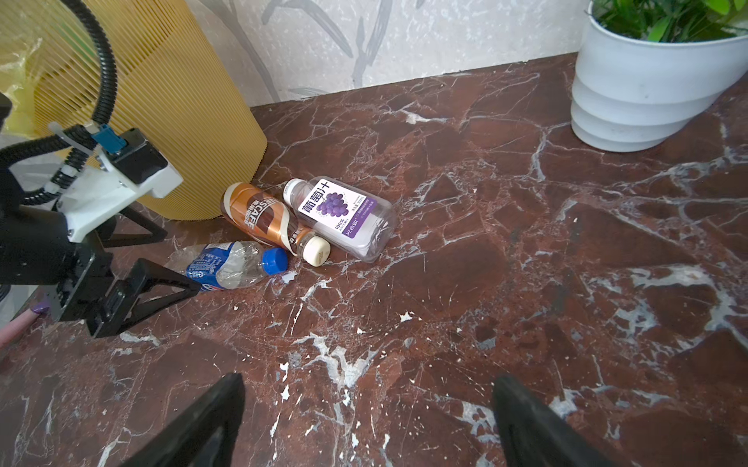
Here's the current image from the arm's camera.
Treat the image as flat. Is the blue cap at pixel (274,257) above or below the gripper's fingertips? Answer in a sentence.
In the image, the blue cap at pixel (274,257) is above the gripper's fingertips.
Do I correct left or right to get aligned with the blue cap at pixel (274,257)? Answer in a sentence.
Relative to my fingers, the blue cap at pixel (274,257) is on my left.
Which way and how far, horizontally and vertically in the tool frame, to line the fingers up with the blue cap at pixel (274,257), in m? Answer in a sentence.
In the tool frame, pointing the fingers straight at the blue cap at pixel (274,257) calls for a shift of 0.106m to the left and 0.078m down.
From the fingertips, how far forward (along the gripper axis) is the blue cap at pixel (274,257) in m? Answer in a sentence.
Moving straight along its axis, the tool tip reaches the level of the blue cap at pixel (274,257) after 0.213m.
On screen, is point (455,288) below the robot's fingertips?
No.
